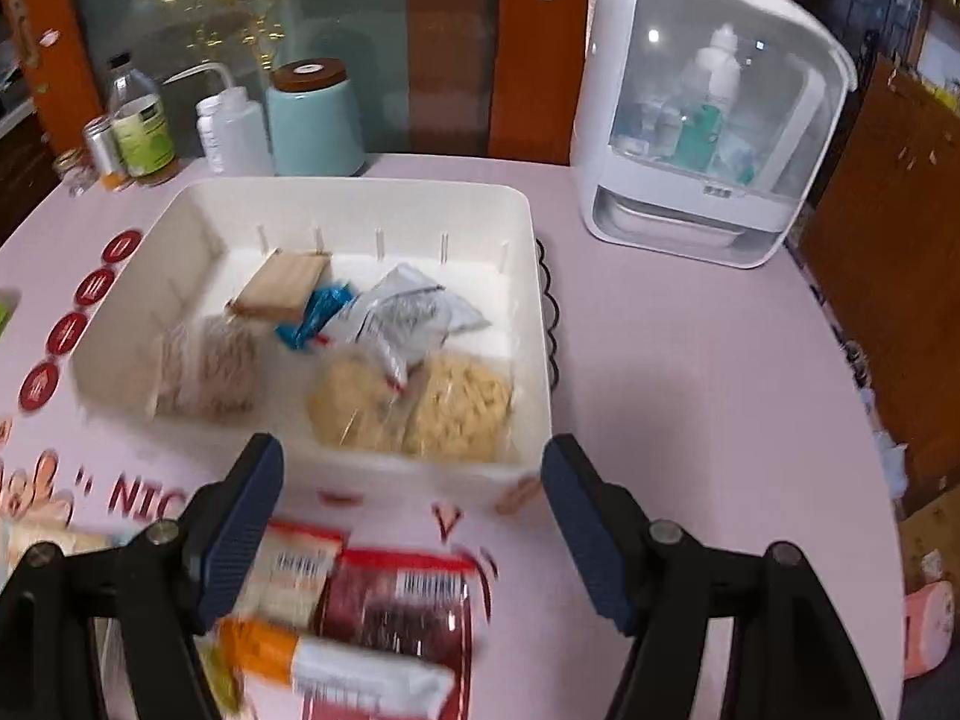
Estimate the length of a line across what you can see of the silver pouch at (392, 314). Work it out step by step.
Actual span ≈ 6.6 cm
Opposite edges: (372, 287), (425, 357)
Span in pixels = √((425 - 372)² + (357 - 287)²) = 88 px
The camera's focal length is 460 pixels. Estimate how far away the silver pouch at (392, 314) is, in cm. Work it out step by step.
Distance from the camera = focal length × actual span / span in pixels = 460 × 6.6 / 88 = 34.5 cm
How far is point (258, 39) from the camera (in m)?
0.49
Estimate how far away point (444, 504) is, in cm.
27.6
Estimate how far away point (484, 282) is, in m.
0.41
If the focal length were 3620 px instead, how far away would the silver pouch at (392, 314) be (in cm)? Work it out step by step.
Distance from the camera = focal length × actual span / span in pixels = 3620 × 6.6 / 88 = 271.5 cm
